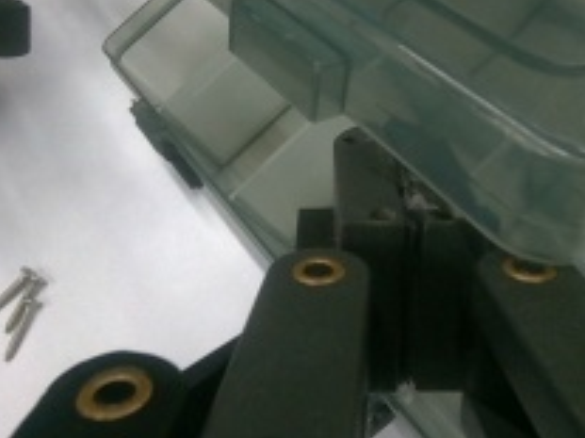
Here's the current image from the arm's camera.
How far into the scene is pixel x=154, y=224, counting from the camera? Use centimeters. About 24.0cm from the camera.
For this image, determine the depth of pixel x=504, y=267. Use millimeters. 76mm from the camera.
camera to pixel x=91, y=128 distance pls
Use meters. Its depth is about 0.281m.
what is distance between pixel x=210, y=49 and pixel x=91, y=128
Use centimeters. The distance is about 6.8cm.
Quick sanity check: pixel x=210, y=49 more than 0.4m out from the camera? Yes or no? no
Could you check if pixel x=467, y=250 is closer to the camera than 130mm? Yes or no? yes
